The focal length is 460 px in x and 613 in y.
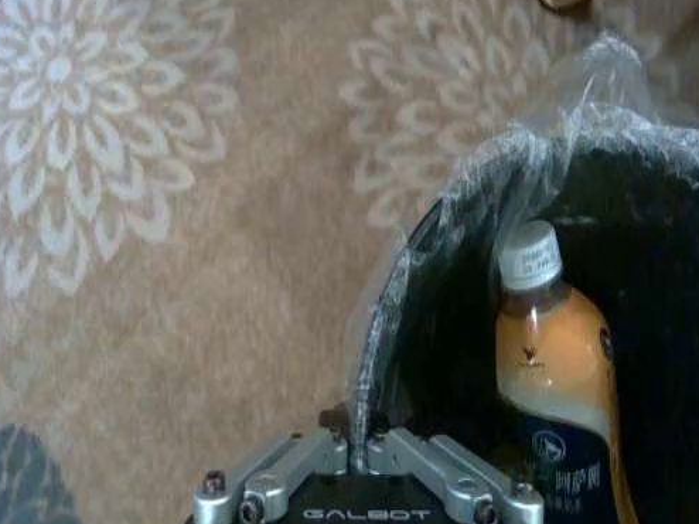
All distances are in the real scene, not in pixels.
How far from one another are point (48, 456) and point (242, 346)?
0.706 ft

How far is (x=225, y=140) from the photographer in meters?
0.58

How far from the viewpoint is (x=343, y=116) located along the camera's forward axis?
593mm

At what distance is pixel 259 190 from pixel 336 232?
102mm

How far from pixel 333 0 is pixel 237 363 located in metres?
0.40

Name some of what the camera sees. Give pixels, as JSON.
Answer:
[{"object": "orange label", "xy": [561, 387]}]

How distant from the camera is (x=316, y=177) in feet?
1.85

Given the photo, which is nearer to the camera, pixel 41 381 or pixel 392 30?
pixel 41 381

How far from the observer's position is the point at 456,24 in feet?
2.09

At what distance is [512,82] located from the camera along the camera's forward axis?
0.61 m

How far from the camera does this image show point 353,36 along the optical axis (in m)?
0.63

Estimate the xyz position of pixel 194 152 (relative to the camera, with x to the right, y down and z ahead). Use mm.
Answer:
(-196, -104, 571)

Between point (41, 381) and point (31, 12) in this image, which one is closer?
point (41, 381)

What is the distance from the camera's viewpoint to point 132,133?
1.890 feet

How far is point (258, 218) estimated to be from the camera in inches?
21.49

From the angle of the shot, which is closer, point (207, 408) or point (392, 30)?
point (207, 408)

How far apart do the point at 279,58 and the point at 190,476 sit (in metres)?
0.41

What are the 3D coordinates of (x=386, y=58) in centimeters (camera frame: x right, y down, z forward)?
(4.9, -20.4, 61.9)
